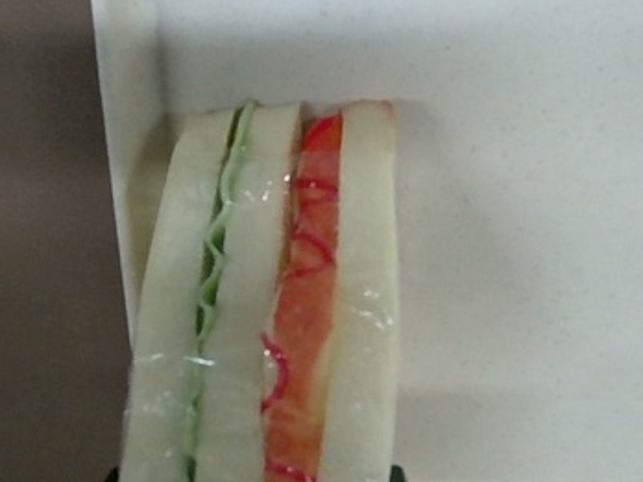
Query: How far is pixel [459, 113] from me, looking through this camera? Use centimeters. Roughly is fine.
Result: 16 cm.
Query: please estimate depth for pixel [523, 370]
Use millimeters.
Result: 183 mm.
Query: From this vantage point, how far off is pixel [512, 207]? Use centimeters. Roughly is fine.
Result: 17 cm.
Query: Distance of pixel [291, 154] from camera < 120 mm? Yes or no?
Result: No.
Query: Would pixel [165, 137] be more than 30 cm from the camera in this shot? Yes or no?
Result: No.
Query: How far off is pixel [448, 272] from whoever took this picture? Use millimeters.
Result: 177 mm.
